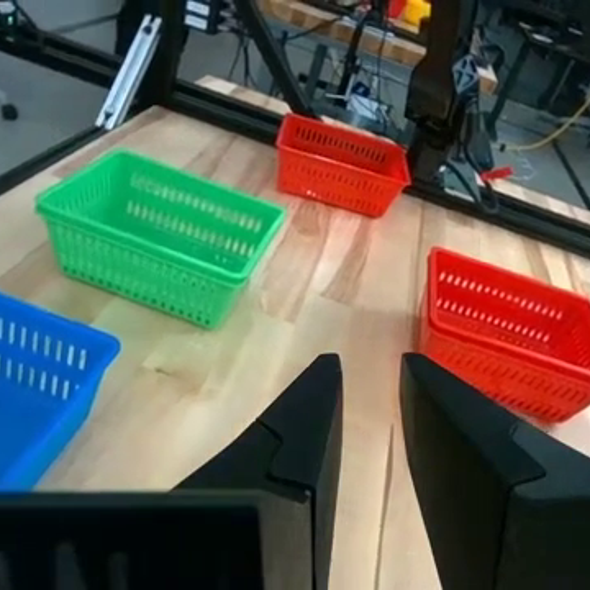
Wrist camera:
Operator: To drag the red basket located at (549, 336) toward the middle of the image, which side of it do you hold, right or left?
Robot: left
Operator: Stitching this image onto the left end of a panorama, would the red basket located at (549, 336) sit nearer the stitch line than the far edge?
Robot: yes
